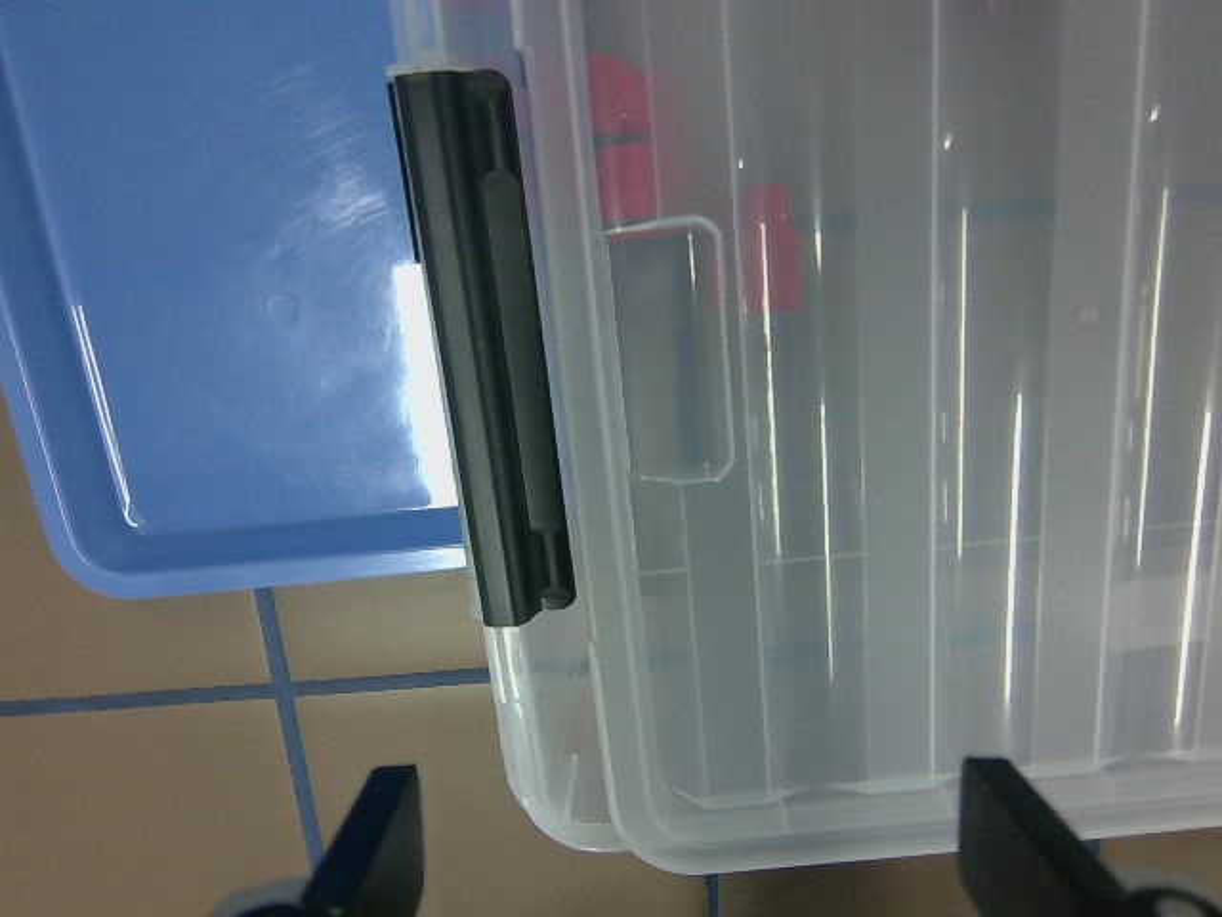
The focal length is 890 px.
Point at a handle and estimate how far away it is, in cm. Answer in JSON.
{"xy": [461, 157], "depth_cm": 25.8}
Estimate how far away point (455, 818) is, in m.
0.533
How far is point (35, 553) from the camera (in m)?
0.478
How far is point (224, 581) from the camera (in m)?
0.456
